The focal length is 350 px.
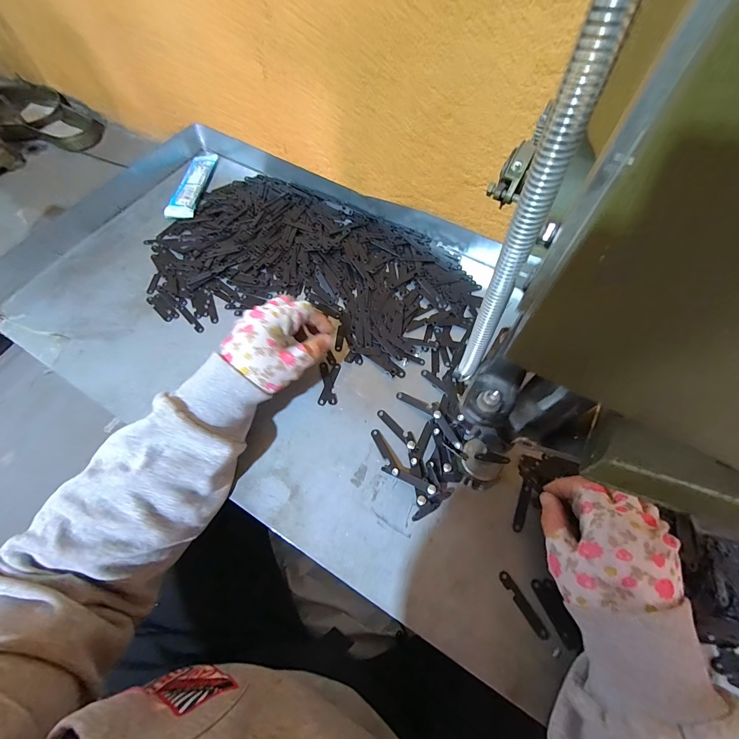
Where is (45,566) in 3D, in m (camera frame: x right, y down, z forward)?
(-0.237, 0.144, 0.253)

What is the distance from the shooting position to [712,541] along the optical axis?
29.6 cm

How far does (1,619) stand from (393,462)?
285mm

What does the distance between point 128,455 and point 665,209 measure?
34.3 cm

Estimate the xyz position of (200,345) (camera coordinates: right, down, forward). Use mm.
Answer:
(-199, -28, 408)

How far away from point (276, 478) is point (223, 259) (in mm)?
299

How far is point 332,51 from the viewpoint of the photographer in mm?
1112

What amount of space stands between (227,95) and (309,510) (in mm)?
1725

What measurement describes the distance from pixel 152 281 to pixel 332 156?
118.3 cm

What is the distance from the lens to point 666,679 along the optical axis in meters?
0.199

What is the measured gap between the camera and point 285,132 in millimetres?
1367

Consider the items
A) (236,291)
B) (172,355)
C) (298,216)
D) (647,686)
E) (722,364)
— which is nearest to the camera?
(722,364)

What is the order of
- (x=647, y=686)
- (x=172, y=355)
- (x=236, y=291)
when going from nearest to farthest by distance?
(x=647, y=686), (x=172, y=355), (x=236, y=291)

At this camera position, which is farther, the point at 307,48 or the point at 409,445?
the point at 307,48

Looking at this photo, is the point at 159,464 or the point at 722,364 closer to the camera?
the point at 722,364

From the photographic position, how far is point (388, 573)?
29.7cm

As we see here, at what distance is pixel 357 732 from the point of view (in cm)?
25.2

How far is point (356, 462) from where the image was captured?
340 millimetres

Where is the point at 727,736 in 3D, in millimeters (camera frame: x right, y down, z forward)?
(196, 201, 190)

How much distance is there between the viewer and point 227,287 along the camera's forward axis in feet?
1.447

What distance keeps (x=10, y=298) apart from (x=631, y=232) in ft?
2.050

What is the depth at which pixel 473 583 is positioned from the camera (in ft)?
0.939

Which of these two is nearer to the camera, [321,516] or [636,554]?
[636,554]
